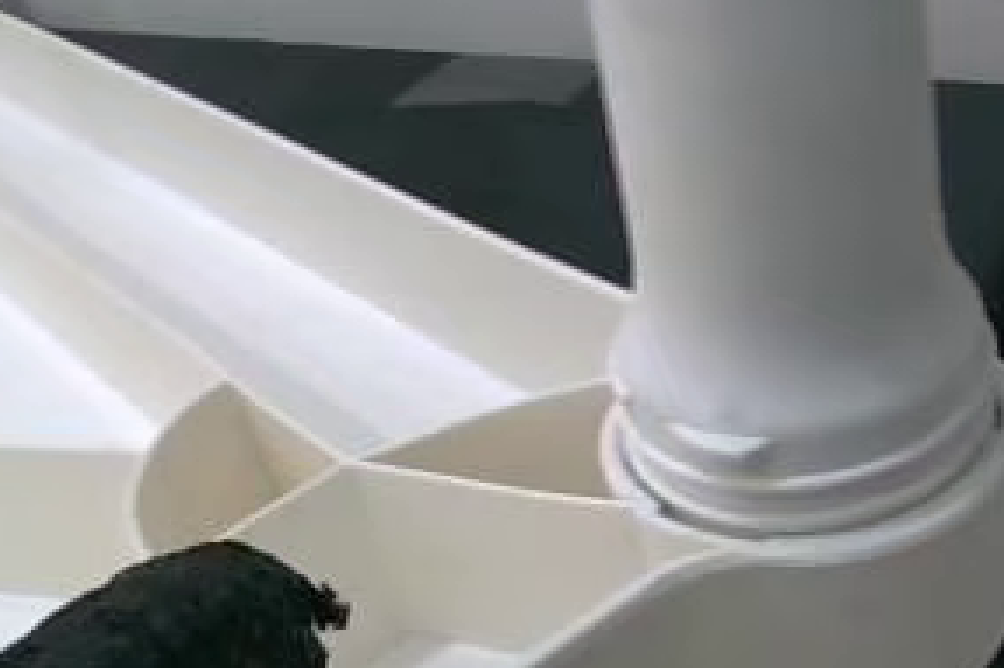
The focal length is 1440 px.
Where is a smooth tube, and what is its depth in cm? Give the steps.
Pixel: (806, 389)
Endpoints: (606, 84), (926, 50)
Size in the image = √((926 - 606)² + (84 - 50)²) = 322 px
Real size ≈ 4.0 cm
Depth = focal length × real size / size in the image = 1440 × 4.0 / 322 = 17.9 cm
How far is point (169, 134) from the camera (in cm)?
37.6
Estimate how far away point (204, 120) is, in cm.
35.6
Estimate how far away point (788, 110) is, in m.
0.174
